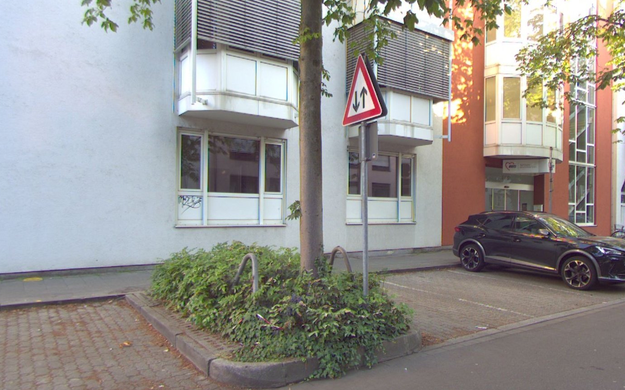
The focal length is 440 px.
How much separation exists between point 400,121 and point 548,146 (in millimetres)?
7761

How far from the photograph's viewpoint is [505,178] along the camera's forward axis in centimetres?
2020

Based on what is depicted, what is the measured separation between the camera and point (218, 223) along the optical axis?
34.5ft

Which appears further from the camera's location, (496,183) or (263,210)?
(496,183)

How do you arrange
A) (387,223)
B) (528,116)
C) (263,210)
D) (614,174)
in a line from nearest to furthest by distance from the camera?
(263,210) < (387,223) < (528,116) < (614,174)

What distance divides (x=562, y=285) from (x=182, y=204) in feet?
27.5

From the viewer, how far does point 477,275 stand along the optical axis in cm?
997

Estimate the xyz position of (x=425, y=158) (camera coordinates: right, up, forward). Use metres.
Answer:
(3.68, 1.15, 14.32)

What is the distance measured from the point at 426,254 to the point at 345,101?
846 cm

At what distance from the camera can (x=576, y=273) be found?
882 centimetres

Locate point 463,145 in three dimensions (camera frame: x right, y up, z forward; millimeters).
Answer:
(5484, 1729, 15818)

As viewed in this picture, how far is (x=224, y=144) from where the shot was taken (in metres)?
14.8

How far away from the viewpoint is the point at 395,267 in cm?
1039

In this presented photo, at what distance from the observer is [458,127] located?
15.6 metres

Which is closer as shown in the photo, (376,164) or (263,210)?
(263,210)

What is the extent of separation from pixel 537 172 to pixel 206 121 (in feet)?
48.6

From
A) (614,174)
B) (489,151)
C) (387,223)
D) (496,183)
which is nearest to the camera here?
(387,223)

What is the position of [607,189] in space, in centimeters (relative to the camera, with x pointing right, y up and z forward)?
(1526, 27, 2207)

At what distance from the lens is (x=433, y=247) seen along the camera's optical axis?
14610mm

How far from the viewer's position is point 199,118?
1036 centimetres

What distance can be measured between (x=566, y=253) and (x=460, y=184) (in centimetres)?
671

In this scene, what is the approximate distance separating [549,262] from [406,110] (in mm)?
5382

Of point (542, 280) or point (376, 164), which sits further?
point (376, 164)
